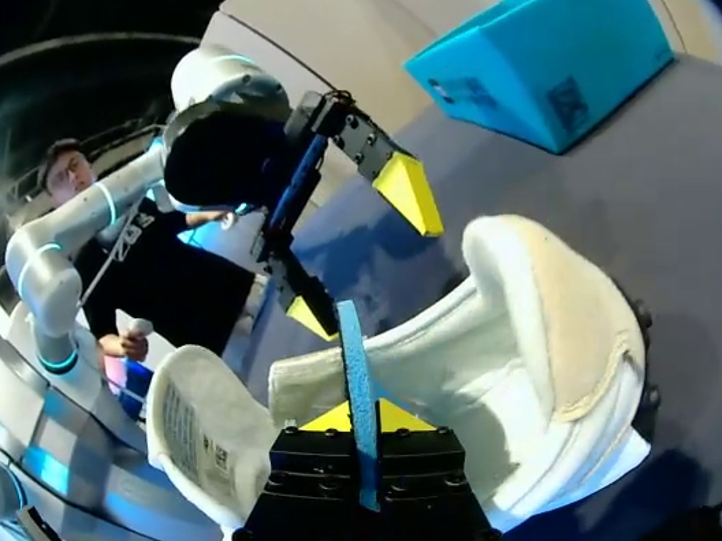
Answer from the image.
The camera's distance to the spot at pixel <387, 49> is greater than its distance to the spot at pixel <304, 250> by 50.9 centimeters.
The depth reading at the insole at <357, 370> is 9.9 centimeters.
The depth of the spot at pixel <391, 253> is 35.2 centimeters.
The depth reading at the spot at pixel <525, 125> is 23.7 centimeters.
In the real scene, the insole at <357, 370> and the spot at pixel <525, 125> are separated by 29.1 centimeters, point to point.
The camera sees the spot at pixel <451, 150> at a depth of 39.9 centimeters.
